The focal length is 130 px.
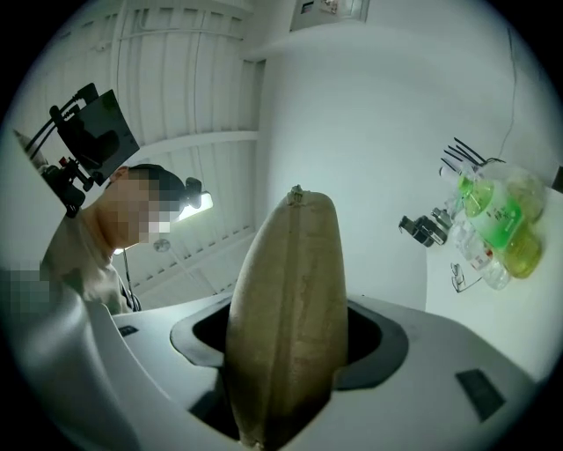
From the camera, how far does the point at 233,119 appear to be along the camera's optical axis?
1.257 metres

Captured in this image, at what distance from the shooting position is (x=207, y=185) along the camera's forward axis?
5.058 feet

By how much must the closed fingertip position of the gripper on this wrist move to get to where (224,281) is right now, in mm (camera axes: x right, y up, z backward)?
(-1540, -1314, -3039)

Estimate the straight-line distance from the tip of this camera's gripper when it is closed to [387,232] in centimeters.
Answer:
114.9

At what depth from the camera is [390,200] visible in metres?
0.798

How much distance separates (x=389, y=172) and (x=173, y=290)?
351.2 cm

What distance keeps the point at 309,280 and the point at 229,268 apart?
10.866ft

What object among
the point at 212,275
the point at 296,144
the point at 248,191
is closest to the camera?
the point at 296,144

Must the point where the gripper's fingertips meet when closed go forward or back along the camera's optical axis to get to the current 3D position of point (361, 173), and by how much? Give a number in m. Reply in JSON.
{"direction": "forward", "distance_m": 0.763}

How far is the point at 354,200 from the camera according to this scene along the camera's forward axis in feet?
3.288

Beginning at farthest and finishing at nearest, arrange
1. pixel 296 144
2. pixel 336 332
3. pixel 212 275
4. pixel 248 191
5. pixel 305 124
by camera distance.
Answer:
pixel 212 275 → pixel 248 191 → pixel 296 144 → pixel 305 124 → pixel 336 332

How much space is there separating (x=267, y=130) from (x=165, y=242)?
1679 millimetres

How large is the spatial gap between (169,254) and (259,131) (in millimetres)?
2131

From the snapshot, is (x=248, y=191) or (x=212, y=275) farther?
(x=212, y=275)

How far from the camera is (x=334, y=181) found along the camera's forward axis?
1.056 metres

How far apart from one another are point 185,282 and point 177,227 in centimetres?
133.1

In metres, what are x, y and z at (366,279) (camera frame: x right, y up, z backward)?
(0.868, -0.540, -1.229)

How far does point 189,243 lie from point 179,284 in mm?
1044

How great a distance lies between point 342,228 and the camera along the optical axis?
1.206 m

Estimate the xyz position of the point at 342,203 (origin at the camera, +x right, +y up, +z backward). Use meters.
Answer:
(0.508, 0.224, -1.095)

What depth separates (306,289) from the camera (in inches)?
2.78

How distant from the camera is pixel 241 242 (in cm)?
243.9

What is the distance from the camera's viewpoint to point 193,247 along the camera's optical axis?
75.36 inches

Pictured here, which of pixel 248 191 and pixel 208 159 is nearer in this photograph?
pixel 208 159

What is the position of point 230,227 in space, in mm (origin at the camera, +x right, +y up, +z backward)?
(-971, 17, -2271)

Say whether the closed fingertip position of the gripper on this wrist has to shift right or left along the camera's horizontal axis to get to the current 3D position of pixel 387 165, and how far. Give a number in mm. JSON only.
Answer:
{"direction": "right", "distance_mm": 697}

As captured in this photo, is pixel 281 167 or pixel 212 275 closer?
pixel 281 167
